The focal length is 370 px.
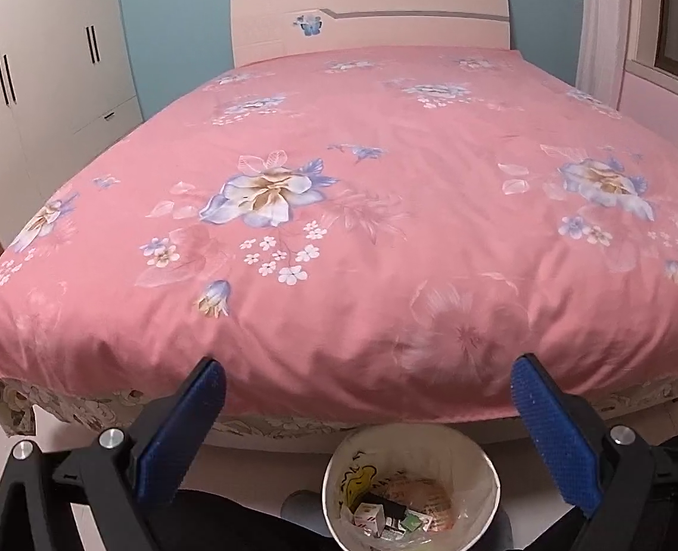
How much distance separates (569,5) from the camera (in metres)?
1.480

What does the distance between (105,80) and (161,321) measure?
240.6 centimetres

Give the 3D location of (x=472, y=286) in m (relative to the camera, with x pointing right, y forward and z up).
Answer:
(0.141, 0.370, -0.012)

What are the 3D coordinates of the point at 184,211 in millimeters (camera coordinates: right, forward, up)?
(-258, 561, 102)

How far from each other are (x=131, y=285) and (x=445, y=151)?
57.3 centimetres

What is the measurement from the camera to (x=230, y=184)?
0.613 m

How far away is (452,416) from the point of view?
40.1 centimetres

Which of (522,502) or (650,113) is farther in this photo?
(650,113)

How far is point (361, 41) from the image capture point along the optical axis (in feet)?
6.180

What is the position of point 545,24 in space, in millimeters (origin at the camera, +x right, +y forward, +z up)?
(1275, 1627, 1596)

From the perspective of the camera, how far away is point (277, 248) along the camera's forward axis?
0.445 metres

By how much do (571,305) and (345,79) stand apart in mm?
1227

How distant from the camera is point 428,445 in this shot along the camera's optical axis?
0.546 meters

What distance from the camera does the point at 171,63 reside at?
6.741 feet

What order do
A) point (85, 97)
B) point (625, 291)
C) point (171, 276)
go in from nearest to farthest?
point (625, 291) → point (171, 276) → point (85, 97)

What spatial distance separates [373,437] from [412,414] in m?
0.159

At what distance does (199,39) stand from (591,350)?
2.622 meters

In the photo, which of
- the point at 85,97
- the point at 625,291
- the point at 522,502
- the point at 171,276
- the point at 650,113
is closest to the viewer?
the point at 625,291

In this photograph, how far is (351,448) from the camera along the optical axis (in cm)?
52.1

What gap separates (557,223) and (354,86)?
952mm

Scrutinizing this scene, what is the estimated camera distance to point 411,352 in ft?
1.190

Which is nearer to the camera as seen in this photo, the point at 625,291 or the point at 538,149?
the point at 625,291

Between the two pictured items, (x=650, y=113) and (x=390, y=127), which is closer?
(x=390, y=127)
